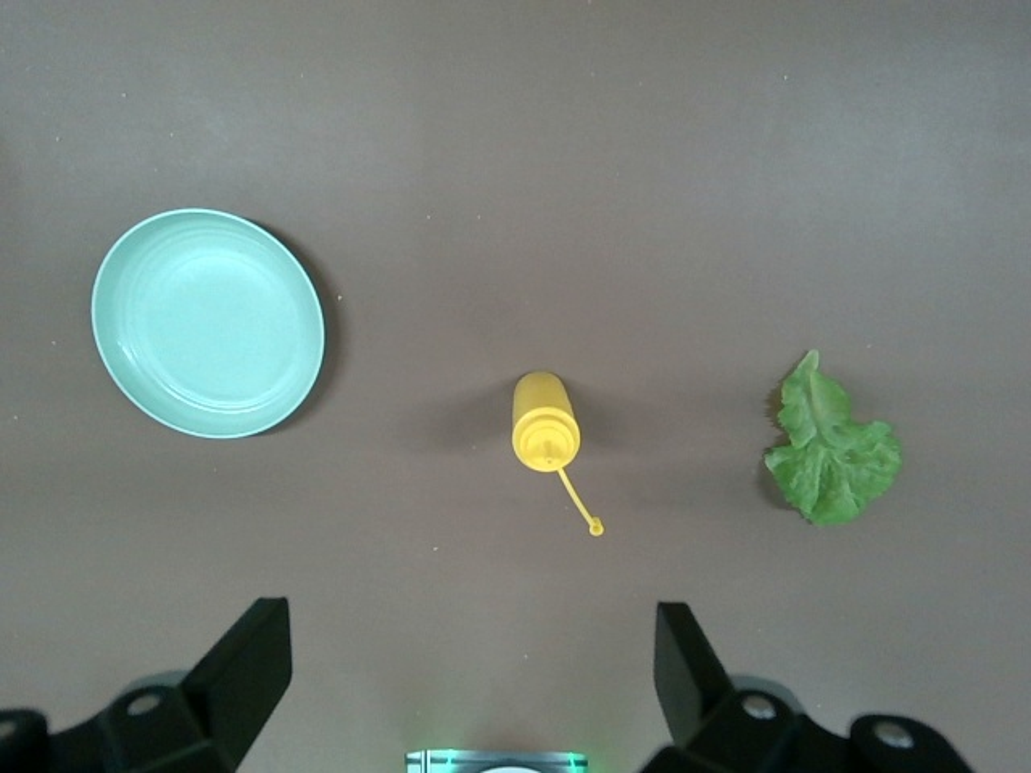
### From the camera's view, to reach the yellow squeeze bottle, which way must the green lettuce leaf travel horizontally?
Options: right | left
left

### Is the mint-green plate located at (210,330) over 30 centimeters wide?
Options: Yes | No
No

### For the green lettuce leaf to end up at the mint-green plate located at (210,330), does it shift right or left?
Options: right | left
left

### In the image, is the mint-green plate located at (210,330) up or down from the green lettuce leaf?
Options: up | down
up

